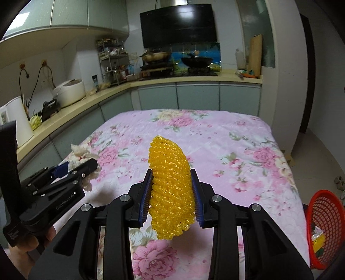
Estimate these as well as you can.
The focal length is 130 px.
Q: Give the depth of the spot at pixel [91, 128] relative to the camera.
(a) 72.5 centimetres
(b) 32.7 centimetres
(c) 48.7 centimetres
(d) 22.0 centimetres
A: a
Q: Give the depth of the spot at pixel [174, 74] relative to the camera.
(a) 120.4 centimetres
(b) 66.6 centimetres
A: a
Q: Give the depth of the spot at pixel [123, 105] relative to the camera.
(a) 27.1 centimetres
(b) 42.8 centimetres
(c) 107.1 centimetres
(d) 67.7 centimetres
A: c
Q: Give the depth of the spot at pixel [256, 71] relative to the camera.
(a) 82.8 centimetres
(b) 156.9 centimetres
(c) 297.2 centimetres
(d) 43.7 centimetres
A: a
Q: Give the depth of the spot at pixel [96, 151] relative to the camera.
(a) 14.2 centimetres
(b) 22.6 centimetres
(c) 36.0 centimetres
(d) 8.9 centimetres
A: c
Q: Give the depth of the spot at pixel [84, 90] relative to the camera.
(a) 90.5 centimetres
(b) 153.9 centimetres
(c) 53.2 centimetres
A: a
